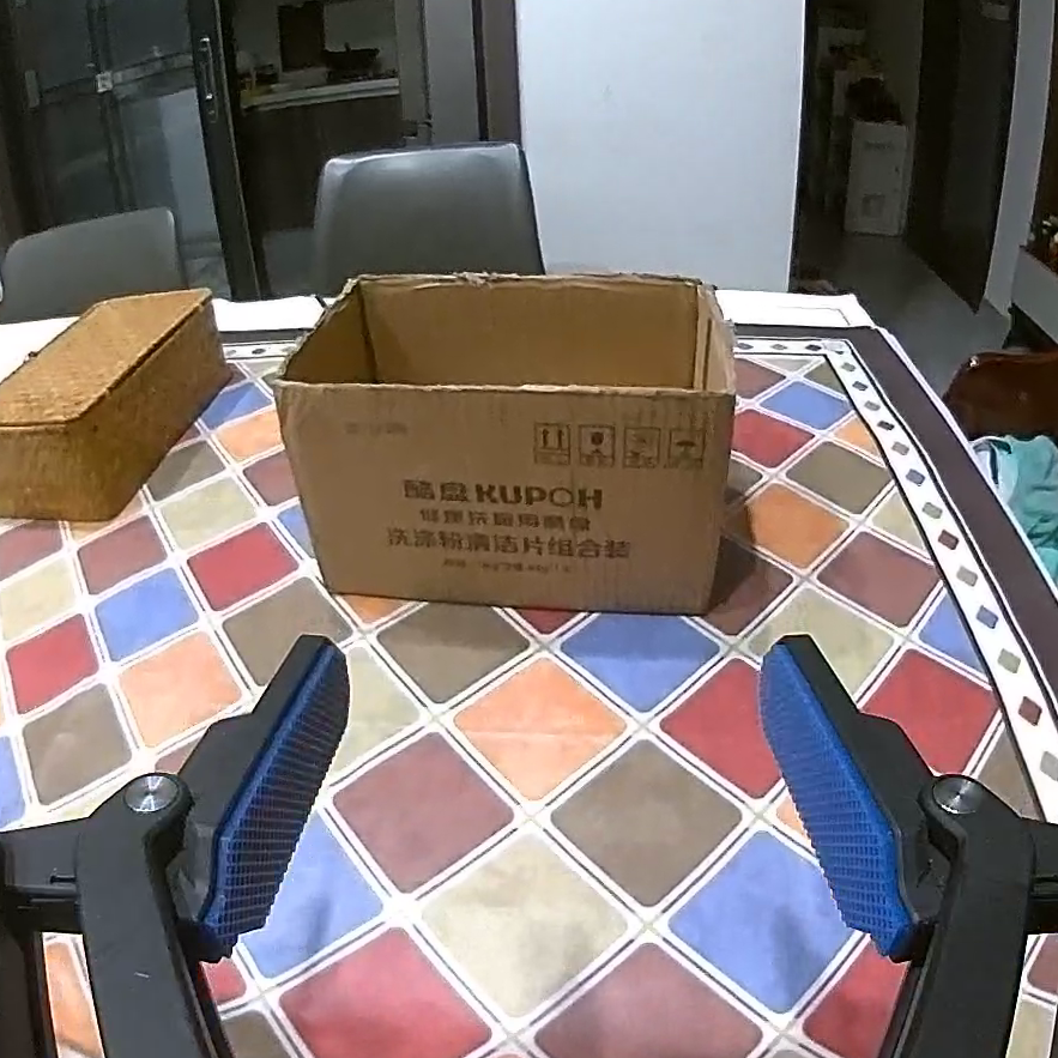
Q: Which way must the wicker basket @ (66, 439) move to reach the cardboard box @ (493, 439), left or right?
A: right
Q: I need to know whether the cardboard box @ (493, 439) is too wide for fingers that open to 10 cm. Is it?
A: Yes
